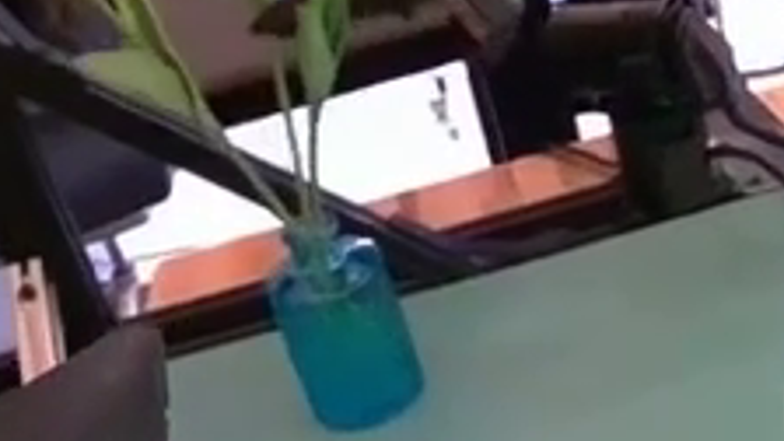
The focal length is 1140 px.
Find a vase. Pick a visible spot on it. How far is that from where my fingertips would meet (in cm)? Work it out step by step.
Where the fingertips would meet: pixel (507, 372), depth ≈ 10.9 cm
Vase: pixel (341, 316), depth ≈ 56.4 cm
Forward = object depth - fingertip depth = 56.4 - 10.9 = 45.5 cm
Right of the fingertips ≈ -3.8 cm
Down from the fingertips ≈ 5.0 cm
Total distance = sqrt(forward^2 + right^2 + down^2) = sqrt(45.5^2 + (-3.8)^2 + 5.0^2) = 45.9 cm
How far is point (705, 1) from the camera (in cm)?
64.8
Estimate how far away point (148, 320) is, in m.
0.732
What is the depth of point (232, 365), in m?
0.677
